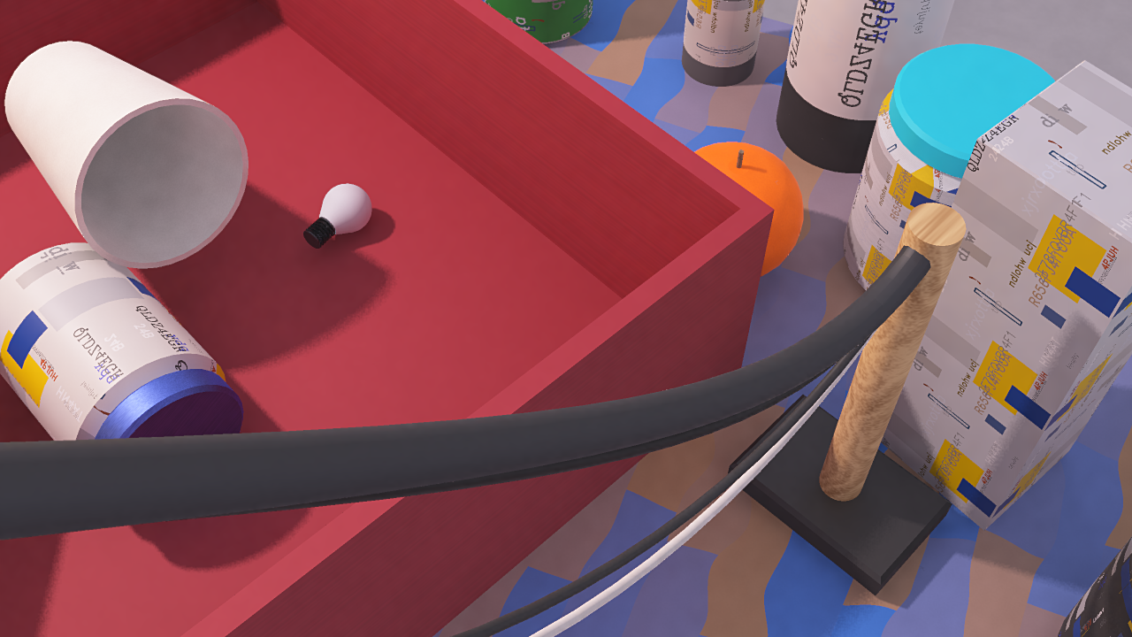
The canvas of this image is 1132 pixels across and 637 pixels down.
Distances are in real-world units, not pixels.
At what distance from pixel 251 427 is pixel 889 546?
0.959 feet

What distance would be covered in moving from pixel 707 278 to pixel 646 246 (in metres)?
0.084

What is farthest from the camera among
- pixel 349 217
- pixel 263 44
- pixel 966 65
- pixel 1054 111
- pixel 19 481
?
pixel 263 44

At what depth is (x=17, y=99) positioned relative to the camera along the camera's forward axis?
0.572 m

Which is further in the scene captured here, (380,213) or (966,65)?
(380,213)

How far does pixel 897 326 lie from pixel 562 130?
0.200 metres

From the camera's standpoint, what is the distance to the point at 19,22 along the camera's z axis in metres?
0.648

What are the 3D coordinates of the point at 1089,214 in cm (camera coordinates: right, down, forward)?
(17.2, -3.4, 39.9)

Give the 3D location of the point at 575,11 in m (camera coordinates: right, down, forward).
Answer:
(0.005, -0.181, 0.721)

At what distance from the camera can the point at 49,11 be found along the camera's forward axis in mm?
657

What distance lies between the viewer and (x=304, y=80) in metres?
0.712

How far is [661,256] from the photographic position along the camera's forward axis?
1.846 feet

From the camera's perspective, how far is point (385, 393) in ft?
1.904

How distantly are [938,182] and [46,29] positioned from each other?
1.555 ft

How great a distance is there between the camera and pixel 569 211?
1.987 feet

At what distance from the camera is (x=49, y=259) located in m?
0.536

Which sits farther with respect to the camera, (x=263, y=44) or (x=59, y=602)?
(x=263, y=44)
